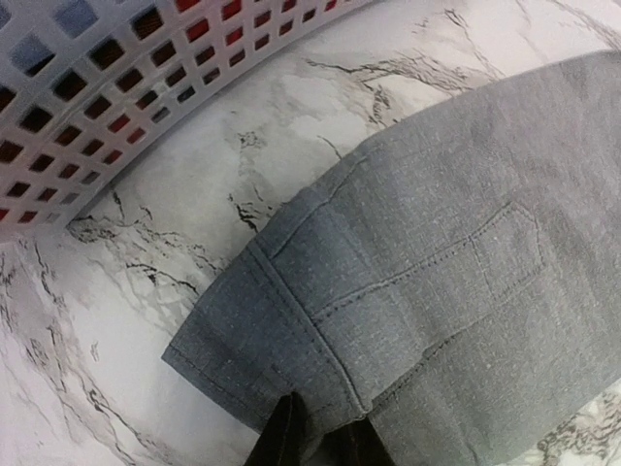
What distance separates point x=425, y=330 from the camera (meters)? The depth is 0.098 meters.
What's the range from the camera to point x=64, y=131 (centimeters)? 6.0 centimeters or so.
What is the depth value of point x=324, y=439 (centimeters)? Depth: 9.0 centimeters.
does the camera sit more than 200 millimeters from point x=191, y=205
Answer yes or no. No
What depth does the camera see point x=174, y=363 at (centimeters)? The camera is 9.9 centimeters from point x=174, y=363.
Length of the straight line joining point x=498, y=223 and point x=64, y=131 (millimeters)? It's about 134 millimeters.
